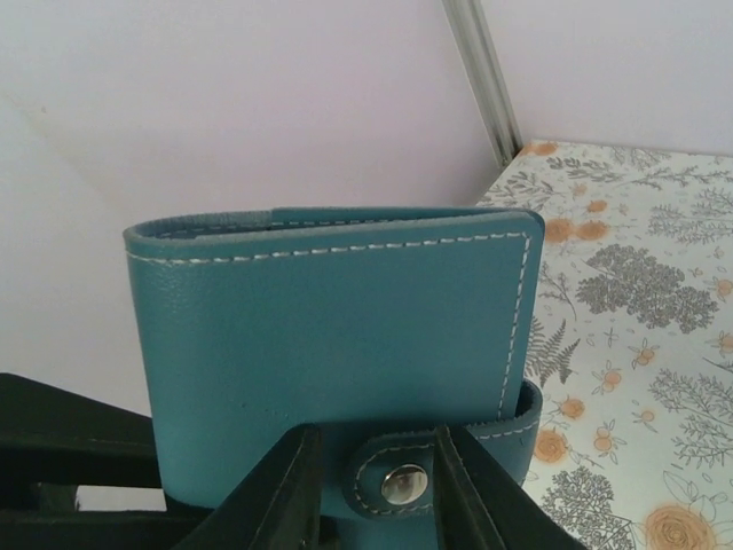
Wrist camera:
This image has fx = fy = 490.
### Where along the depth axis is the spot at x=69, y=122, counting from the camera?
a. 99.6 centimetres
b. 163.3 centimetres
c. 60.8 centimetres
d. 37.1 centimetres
d

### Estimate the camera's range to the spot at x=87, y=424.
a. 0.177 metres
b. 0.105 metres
b

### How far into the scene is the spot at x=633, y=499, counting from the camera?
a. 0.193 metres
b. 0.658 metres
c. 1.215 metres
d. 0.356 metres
d

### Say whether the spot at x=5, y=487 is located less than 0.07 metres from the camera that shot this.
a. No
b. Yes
a

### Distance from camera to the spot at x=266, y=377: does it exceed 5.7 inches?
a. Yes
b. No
b

